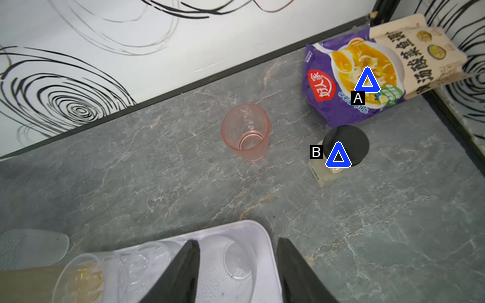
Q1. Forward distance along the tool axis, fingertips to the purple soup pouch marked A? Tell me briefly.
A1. 24.9cm or so.

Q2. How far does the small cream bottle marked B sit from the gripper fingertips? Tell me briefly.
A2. 14.7cm, roughly.

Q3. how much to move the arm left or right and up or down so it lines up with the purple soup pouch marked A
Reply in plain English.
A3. 23.0cm right and 5.9cm up to line up with the purple soup pouch marked A.

